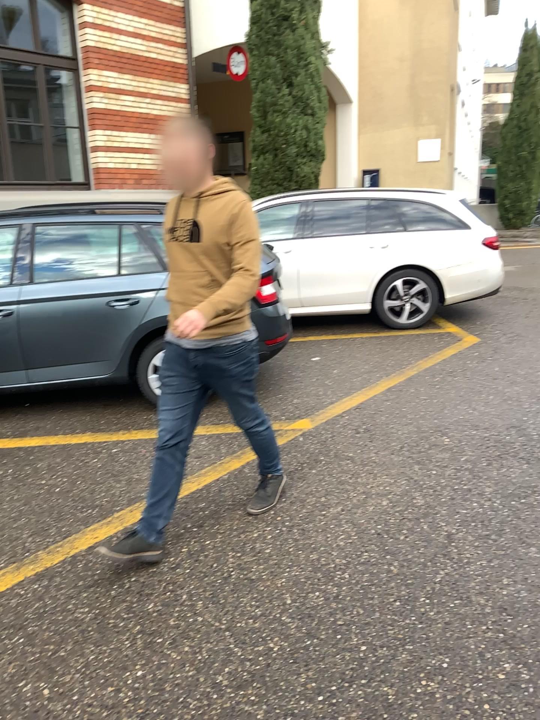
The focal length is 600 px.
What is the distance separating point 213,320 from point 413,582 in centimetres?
135

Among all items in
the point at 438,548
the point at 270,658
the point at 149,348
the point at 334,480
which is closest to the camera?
the point at 270,658

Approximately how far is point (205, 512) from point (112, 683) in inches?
42.5

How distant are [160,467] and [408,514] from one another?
1237 mm

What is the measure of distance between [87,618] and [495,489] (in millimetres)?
2081

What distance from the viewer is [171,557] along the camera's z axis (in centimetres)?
266

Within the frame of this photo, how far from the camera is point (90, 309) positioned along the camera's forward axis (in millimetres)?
4137

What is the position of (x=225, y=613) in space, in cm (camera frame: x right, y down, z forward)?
(-17, 101, 231)

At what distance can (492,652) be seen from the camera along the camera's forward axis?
2072mm

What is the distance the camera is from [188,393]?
2658 mm

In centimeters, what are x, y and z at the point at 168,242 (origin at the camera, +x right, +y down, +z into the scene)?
(-43, -47, 255)

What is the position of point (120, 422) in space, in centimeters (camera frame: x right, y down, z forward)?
(-105, 49, 424)

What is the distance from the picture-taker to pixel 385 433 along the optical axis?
388cm

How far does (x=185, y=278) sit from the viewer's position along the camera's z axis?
2520mm

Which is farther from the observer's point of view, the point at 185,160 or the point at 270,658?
the point at 185,160

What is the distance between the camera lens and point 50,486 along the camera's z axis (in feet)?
10.9

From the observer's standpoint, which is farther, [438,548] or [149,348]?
[149,348]

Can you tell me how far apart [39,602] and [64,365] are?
2.11m

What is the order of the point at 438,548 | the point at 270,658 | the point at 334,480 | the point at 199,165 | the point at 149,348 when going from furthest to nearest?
the point at 149,348 → the point at 334,480 → the point at 438,548 → the point at 199,165 → the point at 270,658

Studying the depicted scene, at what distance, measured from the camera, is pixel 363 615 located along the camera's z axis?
7.47 feet

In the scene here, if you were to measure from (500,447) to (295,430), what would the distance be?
1.28 m

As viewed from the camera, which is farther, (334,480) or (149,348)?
(149,348)

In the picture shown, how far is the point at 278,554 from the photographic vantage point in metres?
2.67
